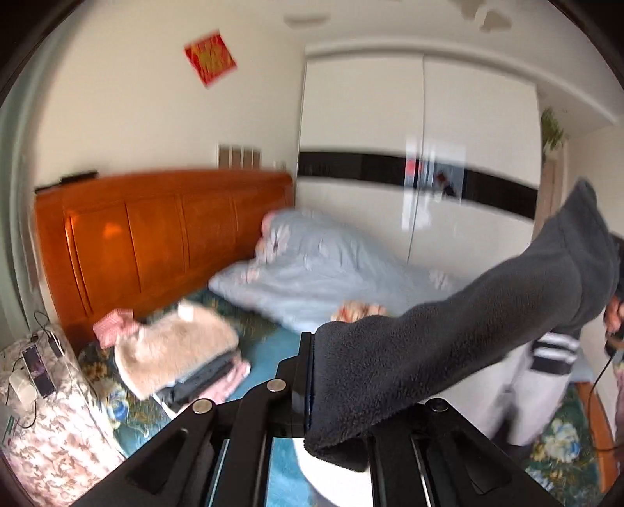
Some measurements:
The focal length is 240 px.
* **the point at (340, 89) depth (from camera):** 1.78 metres
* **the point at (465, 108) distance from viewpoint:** 1.31 metres
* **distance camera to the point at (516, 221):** 1.37 metres
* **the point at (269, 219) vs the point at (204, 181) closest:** the point at (204, 181)
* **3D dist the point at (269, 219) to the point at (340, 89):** 1.47 metres
